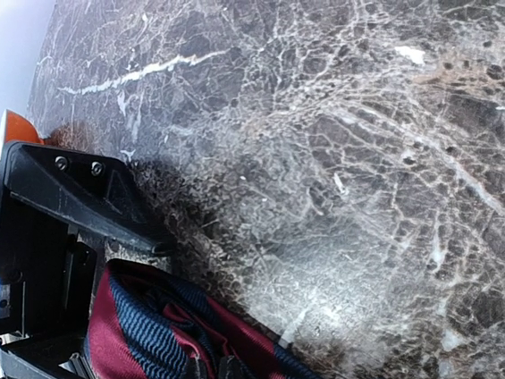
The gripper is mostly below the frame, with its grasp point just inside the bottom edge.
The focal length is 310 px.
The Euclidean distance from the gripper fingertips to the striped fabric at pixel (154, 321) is 26 millimeters.
